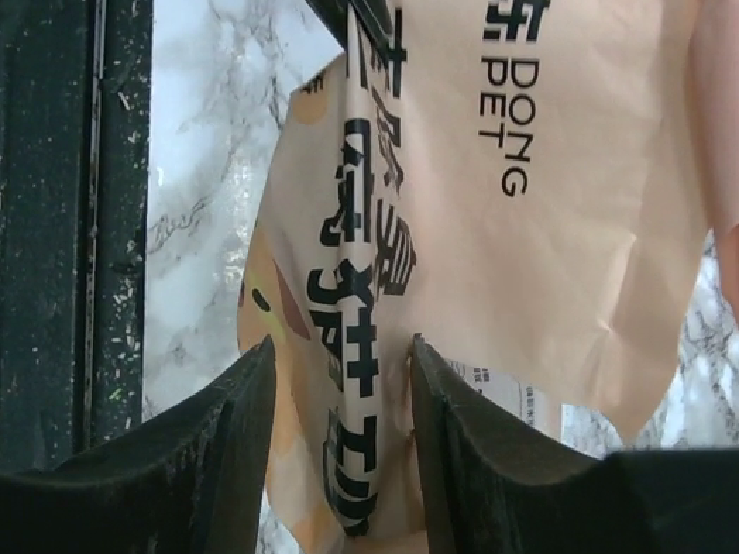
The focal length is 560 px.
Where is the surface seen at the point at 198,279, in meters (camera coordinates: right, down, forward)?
(-0.089, 0.002, 0.287)

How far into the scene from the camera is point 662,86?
0.121 metres

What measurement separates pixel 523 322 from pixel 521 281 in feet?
0.035

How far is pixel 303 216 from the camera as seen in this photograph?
0.132 metres

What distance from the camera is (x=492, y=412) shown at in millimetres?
98

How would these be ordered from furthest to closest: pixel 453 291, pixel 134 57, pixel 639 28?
1. pixel 134 57
2. pixel 453 291
3. pixel 639 28

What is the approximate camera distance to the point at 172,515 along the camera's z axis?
0.070m

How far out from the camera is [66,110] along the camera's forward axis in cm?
29.7

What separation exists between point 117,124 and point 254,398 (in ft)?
0.782

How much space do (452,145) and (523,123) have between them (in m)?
0.018

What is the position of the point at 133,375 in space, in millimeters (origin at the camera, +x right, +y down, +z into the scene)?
(-129, 54, 300)

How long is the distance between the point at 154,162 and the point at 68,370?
118 millimetres

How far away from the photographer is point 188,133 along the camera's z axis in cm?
29.3

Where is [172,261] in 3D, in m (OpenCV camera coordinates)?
(-0.103, -0.008, 0.288)

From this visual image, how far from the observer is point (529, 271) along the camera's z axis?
5.51 inches

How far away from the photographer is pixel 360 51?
0.119m

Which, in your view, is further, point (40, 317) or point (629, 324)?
point (40, 317)

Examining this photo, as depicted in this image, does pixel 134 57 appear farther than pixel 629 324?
Yes

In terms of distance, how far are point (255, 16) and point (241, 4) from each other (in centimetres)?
1.0

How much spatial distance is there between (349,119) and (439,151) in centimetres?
3.1

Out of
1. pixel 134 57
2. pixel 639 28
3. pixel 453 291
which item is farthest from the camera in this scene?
pixel 134 57

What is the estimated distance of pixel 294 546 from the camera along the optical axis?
27.6 cm

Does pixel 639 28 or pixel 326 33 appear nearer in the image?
pixel 639 28
